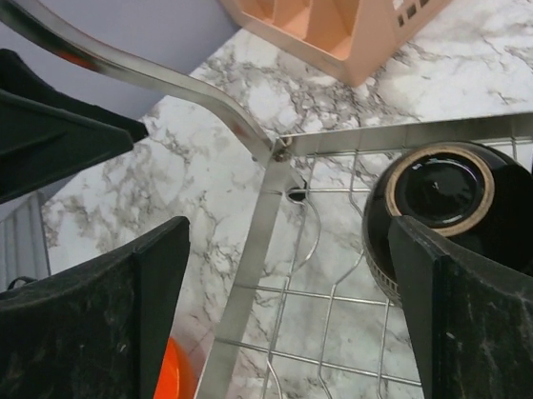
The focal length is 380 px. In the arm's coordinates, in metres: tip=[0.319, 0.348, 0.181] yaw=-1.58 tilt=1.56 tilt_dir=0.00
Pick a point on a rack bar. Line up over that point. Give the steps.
Rack bar: pixel (24, 13)
Going straight down, the gripper lands at: (389, 329)
Gap right in the image: about -0.079 m
Gap up in the image: about 0.068 m
Image right, in the arm's axes = (cos(yaw), sin(yaw)) = (cos(-1.58), sin(-1.58)) = (-0.009, -1.000)
Image up, in the arm's axes = (-sin(yaw), cos(yaw)) = (1.000, -0.009)
Move = gap right * image right + gap up * image up = -0.079 * (-0.009, -1.000) + 0.068 * (1.000, -0.009) = (0.069, 0.078) m
Target = tip + move = (0.319, 0.348) + (0.069, 0.078) = (0.388, 0.426) m
Distance to move = sqrt(0.069^2 + 0.078^2) = 0.104 m
Already lined up (within 0.02 m)? 0.104 >= 0.02, so no
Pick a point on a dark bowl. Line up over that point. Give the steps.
Dark bowl: pixel (467, 189)
Going straight down, the gripper lands at: (389, 329)
Gap right in the image: about 0.071 m
Gap up in the image: about 0.027 m
Image right, in the arm's axes = (cos(yaw), sin(yaw)) = (cos(-1.58), sin(-1.58)) = (-0.009, -1.000)
Image up, in the arm's axes = (-sin(yaw), cos(yaw)) = (1.000, -0.009)
Move = gap right * image right + gap up * image up = 0.071 * (-0.009, -1.000) + 0.027 * (1.000, -0.009) = (0.026, -0.071) m
Target = tip + move = (0.319, 0.348) + (0.026, -0.071) = (0.345, 0.277) m
Distance to move = sqrt(0.026^2 + (-0.071)^2) = 0.076 m
Already lined up (within 0.02 m)? 0.076 >= 0.02, so no
